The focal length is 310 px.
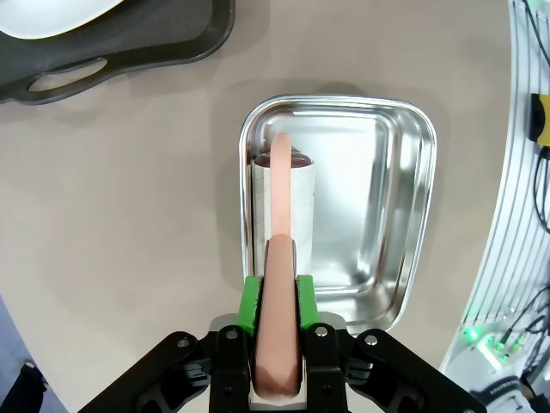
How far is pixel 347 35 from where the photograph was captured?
20.7 centimetres

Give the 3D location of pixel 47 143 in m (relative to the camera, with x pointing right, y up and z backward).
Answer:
(-0.208, 0.062, -0.229)

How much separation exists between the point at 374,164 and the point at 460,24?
151 mm

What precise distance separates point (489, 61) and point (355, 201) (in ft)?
0.60

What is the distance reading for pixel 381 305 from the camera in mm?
255

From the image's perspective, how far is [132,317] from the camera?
297mm

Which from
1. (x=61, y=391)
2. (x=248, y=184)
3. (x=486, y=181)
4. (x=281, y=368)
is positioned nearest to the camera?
(x=281, y=368)

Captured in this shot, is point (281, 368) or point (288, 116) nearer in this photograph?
point (281, 368)

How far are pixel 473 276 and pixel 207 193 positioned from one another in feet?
0.95

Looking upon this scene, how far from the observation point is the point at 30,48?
193 millimetres

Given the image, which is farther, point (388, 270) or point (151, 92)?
point (388, 270)

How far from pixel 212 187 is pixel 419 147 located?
0.529ft

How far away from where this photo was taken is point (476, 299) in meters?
0.49

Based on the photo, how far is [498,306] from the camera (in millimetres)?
499

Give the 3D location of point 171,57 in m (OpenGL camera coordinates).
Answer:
(-0.071, 0.107, -0.190)

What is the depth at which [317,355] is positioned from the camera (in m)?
0.10

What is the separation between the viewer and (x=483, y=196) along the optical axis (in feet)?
0.84

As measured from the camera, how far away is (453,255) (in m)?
0.28

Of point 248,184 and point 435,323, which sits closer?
point 248,184

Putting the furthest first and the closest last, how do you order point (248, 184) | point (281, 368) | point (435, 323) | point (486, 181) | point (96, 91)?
point (435, 323) → point (486, 181) → point (96, 91) → point (248, 184) → point (281, 368)

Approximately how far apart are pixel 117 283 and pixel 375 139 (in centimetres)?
27.5

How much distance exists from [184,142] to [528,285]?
68.4 centimetres

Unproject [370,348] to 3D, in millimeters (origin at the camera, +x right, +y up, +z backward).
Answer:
(33, -47, -97)
